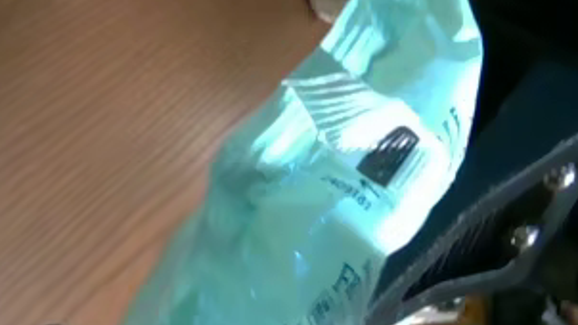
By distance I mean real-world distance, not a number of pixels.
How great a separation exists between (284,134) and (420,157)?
0.064 feet

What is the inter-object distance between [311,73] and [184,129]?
10.82 inches

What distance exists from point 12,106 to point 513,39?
0.196 meters

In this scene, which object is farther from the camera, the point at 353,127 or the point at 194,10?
the point at 194,10

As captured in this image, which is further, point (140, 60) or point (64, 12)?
point (140, 60)

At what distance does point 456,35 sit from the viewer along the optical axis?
95 millimetres

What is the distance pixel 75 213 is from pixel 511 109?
0.707 ft

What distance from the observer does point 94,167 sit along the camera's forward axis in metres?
0.294

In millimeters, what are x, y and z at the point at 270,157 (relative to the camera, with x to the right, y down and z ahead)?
(-3, -1, 85)

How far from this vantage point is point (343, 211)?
85 mm

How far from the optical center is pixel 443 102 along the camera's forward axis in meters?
0.092

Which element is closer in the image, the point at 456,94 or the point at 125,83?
the point at 456,94

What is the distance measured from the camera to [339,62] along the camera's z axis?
0.091m

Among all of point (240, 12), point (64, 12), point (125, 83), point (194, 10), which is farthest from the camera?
point (240, 12)

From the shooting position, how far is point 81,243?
0.949ft

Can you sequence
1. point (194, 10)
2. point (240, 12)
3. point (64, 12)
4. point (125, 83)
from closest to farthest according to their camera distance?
point (64, 12)
point (125, 83)
point (194, 10)
point (240, 12)

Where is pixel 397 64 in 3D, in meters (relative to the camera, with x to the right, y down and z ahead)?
(0.016, -0.015, 0.092)

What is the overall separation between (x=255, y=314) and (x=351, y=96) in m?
0.033

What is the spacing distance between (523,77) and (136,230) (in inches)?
9.15

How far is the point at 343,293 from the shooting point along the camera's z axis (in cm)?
8.4

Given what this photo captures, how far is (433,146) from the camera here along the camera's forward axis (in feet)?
0.295

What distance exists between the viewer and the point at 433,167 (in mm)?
90

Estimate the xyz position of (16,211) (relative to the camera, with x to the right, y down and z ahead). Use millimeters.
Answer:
(-115, 20, 255)
